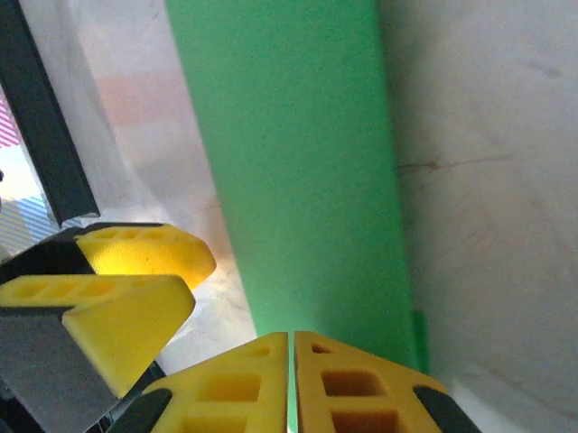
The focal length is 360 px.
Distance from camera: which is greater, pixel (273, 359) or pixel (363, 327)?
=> Pixel (363, 327).
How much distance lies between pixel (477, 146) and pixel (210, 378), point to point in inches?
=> About 2.6 in.
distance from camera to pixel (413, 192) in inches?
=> About 3.0 in.
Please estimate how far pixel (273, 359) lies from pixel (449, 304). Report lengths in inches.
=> About 1.6 in.
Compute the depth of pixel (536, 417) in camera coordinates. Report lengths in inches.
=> About 2.8 in.
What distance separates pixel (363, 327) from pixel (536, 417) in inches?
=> About 1.7 in.
